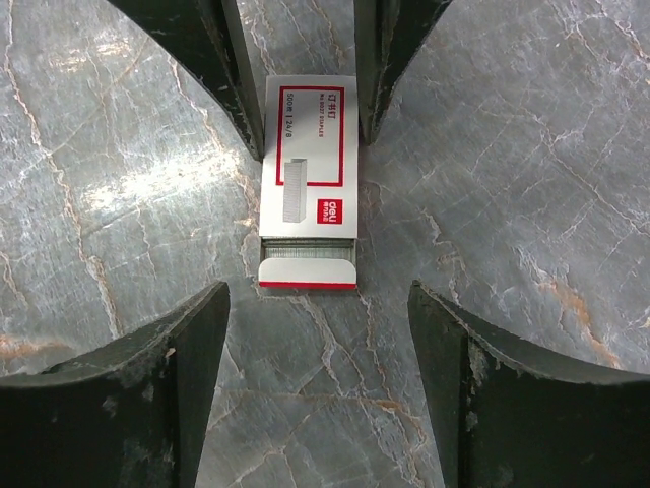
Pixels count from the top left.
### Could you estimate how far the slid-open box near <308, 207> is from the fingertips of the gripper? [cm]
3.4 cm.

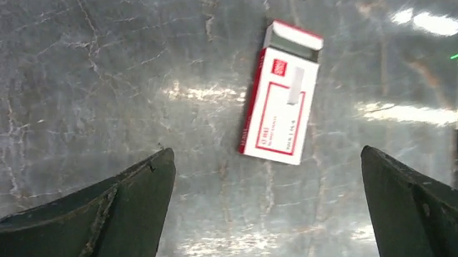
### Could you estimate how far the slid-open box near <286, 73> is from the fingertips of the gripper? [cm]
7.8 cm.

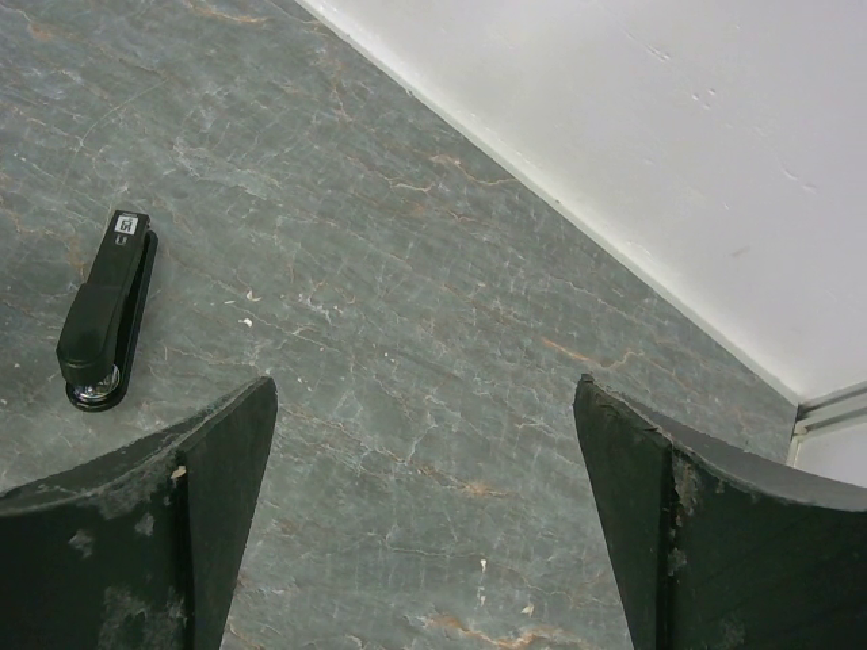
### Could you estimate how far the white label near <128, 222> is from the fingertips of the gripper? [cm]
35.0 cm.

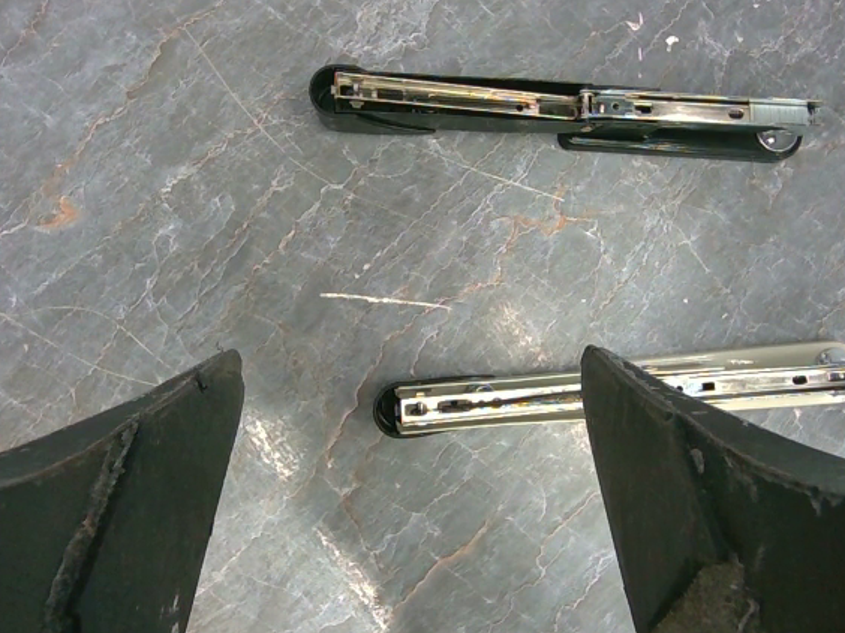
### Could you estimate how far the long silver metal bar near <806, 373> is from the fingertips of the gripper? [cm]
27.3 cm.

